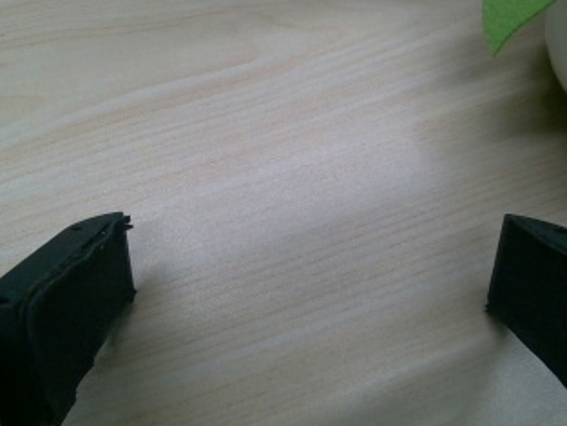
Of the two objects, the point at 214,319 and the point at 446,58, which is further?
the point at 446,58

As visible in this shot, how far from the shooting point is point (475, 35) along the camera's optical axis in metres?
0.14

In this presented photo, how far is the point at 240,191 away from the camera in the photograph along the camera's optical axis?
0.11 metres

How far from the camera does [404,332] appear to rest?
97mm

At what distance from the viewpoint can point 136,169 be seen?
11.6 centimetres

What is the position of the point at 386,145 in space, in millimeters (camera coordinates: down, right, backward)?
(-20, 31, -120)

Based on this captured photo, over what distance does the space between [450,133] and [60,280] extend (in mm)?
112

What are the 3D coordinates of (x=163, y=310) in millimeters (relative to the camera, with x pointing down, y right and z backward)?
(25, -30, -98)

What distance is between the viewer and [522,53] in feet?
0.46

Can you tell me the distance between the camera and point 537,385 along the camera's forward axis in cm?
9.2

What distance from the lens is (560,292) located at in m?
0.07

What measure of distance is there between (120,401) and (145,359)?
10 mm

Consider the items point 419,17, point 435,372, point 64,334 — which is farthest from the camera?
point 419,17

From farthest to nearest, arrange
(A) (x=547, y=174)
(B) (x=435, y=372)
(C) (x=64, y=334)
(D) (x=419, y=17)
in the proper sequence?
(D) (x=419, y=17) → (A) (x=547, y=174) → (B) (x=435, y=372) → (C) (x=64, y=334)

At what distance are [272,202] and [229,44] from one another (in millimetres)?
65

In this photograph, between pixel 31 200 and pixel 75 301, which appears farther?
pixel 31 200

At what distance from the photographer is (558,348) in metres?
0.07

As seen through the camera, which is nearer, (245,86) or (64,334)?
(64,334)

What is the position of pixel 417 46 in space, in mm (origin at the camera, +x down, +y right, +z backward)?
(-59, 47, -139)

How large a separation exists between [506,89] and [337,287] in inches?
3.55

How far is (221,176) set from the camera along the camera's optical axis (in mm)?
114

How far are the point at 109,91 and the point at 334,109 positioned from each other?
7.5cm

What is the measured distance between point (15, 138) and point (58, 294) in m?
0.08
